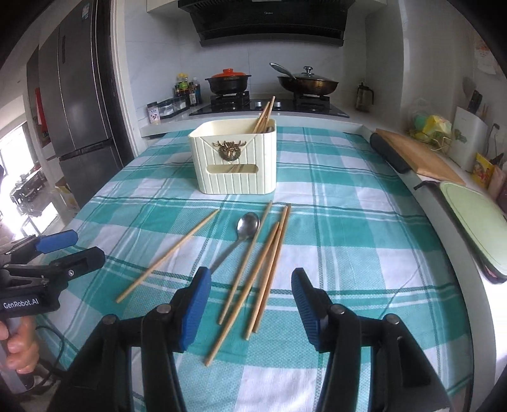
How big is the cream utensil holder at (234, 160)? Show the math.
Real size ~ 15.3 cm
Opposite edges: (192, 156), (276, 156)
Size in pixels = 276 - 192 = 84 px
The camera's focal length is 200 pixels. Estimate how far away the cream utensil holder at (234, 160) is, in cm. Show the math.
Distance = focal length * real size / size in pixels = 200 * 15.3 / 84 = 36.4 cm
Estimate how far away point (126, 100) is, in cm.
63.6
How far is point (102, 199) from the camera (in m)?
0.422
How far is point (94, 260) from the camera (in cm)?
11.7
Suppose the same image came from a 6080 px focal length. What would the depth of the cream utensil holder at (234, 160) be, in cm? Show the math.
Distance = focal length * real size / size in pixels = 6080 * 15.3 / 84 = 1107.4 cm
